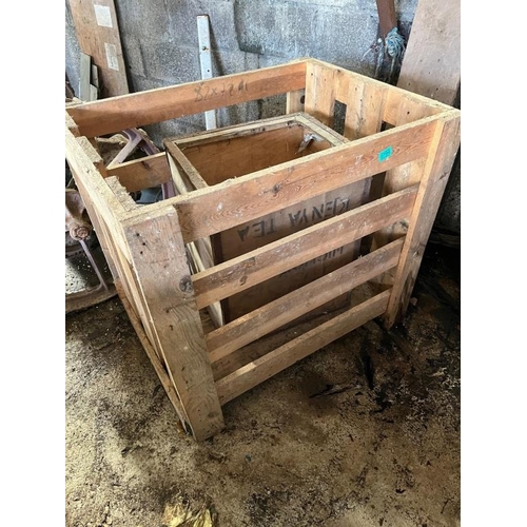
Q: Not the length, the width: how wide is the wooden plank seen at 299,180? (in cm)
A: 10.5
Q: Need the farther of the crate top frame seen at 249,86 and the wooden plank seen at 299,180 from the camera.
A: crate top frame
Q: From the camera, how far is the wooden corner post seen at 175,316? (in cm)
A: 146.1
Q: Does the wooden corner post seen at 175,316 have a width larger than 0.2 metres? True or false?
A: False
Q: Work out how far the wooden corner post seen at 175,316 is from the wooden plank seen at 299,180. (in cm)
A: 49.0
